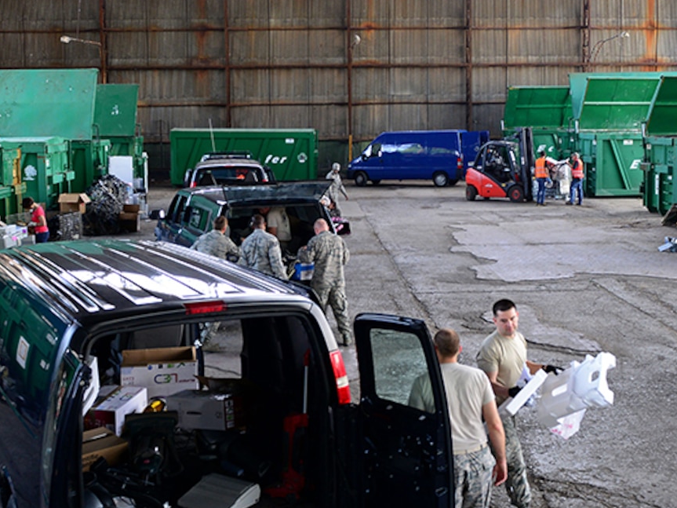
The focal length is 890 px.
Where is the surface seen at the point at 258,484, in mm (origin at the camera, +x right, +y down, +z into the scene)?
(-409, 1184, 4615)

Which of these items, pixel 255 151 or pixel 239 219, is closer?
pixel 239 219

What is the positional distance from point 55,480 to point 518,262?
1192 centimetres

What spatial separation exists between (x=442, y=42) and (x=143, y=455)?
3165 cm

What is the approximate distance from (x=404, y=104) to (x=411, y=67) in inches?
55.6

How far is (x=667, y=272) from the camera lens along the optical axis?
45.1 ft

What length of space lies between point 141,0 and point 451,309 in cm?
2658

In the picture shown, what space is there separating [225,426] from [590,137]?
22.2 m

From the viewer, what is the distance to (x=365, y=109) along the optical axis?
34.8m

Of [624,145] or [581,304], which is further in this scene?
[624,145]

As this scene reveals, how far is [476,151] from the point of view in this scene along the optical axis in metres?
28.3

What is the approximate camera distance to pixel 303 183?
37.5ft

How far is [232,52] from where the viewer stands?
34376 mm

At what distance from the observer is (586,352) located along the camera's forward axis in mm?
9288

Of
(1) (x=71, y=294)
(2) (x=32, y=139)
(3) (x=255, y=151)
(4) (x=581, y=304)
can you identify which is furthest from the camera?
(3) (x=255, y=151)

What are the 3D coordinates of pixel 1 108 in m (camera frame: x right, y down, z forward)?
(-7.15, -3.09, 19.13)

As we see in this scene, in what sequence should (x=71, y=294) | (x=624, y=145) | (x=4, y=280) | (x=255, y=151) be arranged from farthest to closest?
(x=255, y=151), (x=624, y=145), (x=4, y=280), (x=71, y=294)

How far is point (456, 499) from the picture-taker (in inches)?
173

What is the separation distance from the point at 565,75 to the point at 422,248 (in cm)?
2068

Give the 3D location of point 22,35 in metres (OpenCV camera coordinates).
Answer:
(-12.01, -8.30, 34.19)

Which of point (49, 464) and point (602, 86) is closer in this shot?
point (49, 464)

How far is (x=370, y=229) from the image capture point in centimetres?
1948

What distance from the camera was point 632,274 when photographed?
13600 mm
